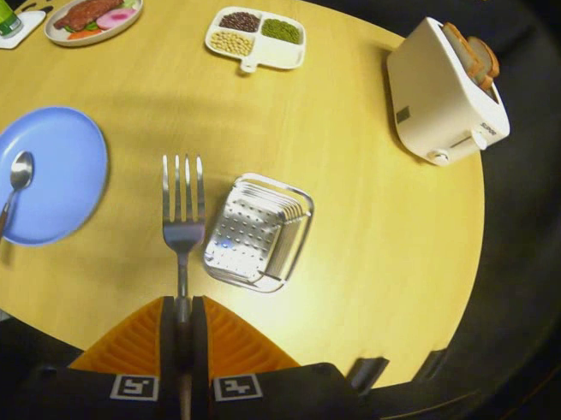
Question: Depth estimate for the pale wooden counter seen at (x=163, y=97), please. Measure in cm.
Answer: ~32.8cm

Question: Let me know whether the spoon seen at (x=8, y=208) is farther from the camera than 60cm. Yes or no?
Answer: No

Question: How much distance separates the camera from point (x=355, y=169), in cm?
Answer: ~36.2cm

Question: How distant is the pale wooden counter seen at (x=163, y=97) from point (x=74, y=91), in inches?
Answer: ~5.9in

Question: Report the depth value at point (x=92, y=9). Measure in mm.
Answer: ~304mm

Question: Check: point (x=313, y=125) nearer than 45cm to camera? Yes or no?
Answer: Yes

